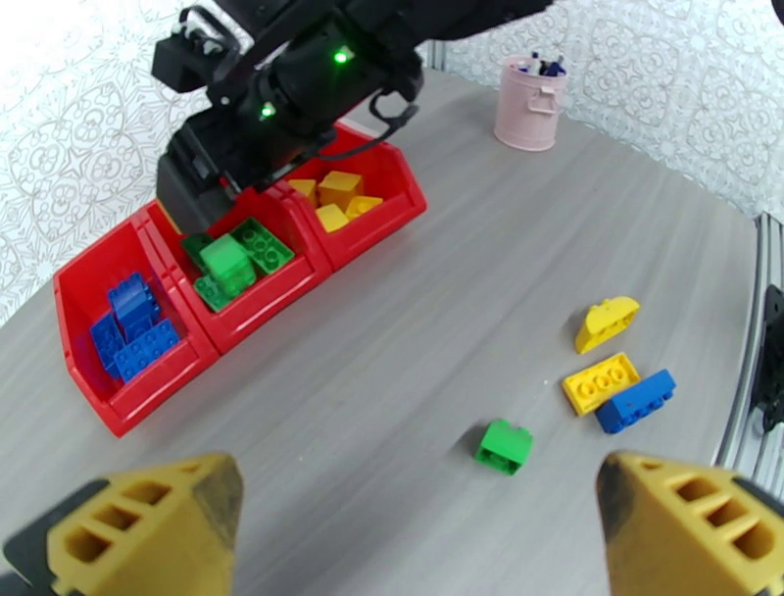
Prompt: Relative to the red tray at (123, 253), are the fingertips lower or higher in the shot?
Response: lower

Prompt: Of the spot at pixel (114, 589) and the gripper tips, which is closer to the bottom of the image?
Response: the spot at pixel (114, 589)

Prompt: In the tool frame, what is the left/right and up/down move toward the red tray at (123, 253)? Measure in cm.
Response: 29.5 centimeters to the left, 4.1 centimeters down

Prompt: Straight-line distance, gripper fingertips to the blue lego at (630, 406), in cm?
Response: 23.7 centimeters

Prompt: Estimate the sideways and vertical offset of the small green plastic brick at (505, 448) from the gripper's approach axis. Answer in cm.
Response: 5.9 centimeters to the right, 12.3 centimeters down

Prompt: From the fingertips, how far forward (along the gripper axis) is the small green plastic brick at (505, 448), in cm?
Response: 11.3 centimeters

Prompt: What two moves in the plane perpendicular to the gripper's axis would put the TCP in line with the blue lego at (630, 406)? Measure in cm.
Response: 16.1 centimeters to the right, 11.4 centimeters down

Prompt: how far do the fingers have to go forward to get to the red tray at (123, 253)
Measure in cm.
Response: 25.8 centimeters

